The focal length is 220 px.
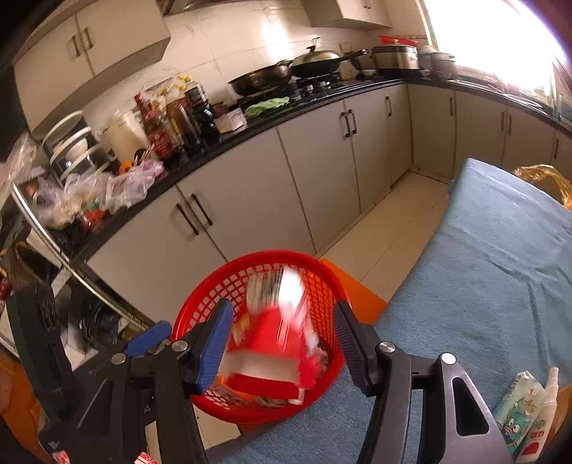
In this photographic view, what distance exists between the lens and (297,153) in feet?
2.57

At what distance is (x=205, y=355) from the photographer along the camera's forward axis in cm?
7.1

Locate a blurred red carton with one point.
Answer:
(275, 343)

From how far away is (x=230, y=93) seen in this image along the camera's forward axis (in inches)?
38.07

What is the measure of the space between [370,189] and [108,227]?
128.9 centimetres

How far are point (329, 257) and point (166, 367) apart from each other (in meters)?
1.14

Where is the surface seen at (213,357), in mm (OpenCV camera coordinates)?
(-28, 45, 77)

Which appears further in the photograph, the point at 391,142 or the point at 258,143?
the point at 391,142

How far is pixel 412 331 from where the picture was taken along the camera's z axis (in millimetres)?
158

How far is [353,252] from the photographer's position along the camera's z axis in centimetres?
114.1

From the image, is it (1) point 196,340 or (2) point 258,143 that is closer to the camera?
(1) point 196,340

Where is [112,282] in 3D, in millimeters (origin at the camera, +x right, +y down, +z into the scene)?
(-559, 120, 557)

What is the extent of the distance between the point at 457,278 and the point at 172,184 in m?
0.67

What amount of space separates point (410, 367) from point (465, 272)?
186 millimetres

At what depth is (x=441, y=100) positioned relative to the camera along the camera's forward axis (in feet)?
2.87

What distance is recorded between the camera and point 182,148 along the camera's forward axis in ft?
2.11

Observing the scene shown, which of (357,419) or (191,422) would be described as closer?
(191,422)

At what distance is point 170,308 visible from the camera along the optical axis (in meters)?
0.75
